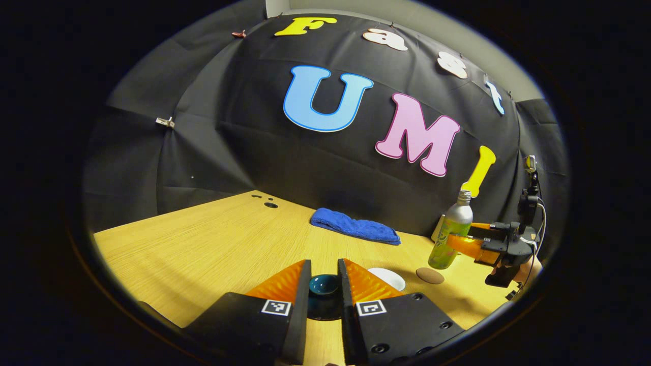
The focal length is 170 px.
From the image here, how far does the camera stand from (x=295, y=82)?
1.894 feet

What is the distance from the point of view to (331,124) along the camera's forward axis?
64.0cm

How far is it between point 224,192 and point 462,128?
1294 millimetres

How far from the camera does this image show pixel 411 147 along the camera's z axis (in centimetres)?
65.2

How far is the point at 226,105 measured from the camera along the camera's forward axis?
561 millimetres

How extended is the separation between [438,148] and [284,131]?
71.8 cm

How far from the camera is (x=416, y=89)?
578 mm

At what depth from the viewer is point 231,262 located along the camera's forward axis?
0.727ft

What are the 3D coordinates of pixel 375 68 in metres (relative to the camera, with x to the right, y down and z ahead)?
(0.223, -0.646, 0.566)

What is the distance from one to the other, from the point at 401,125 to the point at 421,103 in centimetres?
19.1

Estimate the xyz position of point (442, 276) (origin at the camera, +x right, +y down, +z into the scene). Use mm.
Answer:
(337, 302, 328)

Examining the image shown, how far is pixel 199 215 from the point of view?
0.32 metres

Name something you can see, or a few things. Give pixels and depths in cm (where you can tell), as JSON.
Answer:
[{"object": "small brown round coaster", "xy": [430, 275], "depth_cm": 33.0}, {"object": "pale wooden table", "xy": [203, 244], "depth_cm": 22.8}, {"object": "white round teacup", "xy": [389, 278]}, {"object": "dark teal ceramic teacup lid", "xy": [324, 286], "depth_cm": 10.4}, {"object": "folded blue towel", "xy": [355, 227], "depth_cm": 63.1}, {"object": "silver-and-green metal water bottle", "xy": [452, 235]}]

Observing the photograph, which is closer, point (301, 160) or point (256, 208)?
point (256, 208)

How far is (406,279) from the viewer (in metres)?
0.31

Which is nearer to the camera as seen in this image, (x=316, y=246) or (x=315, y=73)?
(x=316, y=246)

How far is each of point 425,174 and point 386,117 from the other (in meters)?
0.35

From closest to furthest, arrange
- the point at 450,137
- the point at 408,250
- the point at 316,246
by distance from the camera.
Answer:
the point at 316,246 < the point at 408,250 < the point at 450,137
